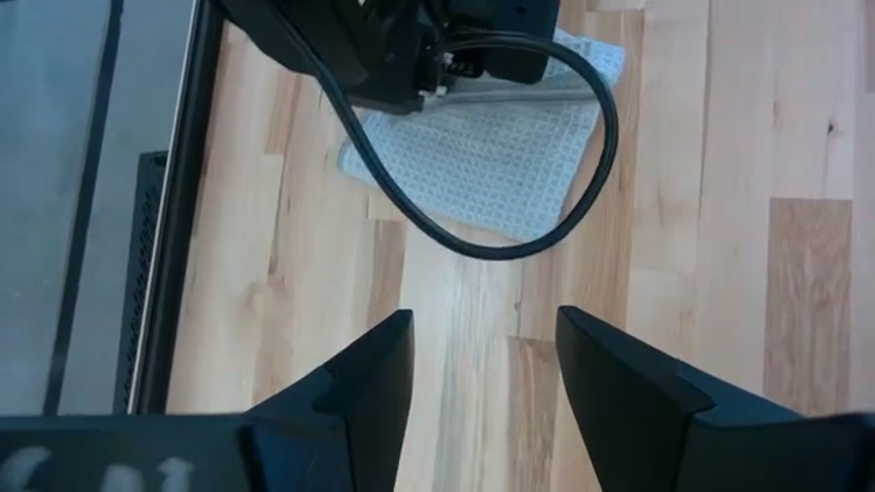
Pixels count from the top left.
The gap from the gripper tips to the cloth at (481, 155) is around 270 millimeters.
